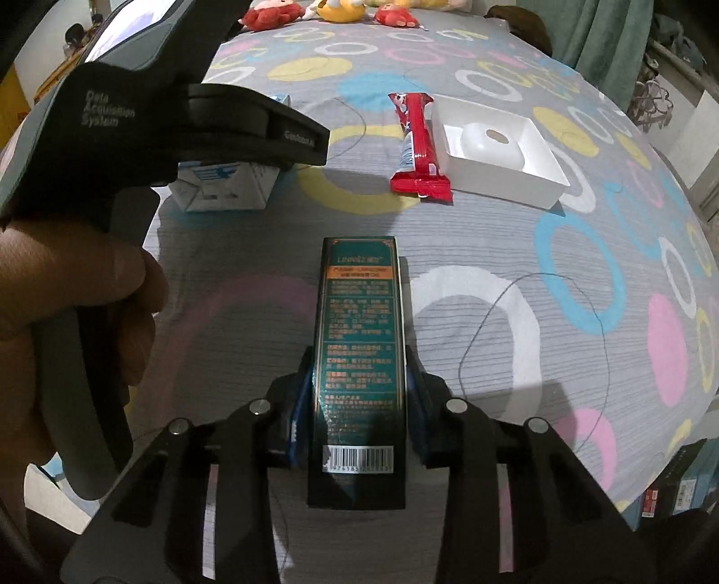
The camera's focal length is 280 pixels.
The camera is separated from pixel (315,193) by 6.5 in.
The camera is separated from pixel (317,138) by 4.4 in.
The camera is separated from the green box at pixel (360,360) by 3.8 in.
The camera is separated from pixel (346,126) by 7.9 in.
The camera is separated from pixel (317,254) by 5.7 in.
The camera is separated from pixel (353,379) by 3.7 in.
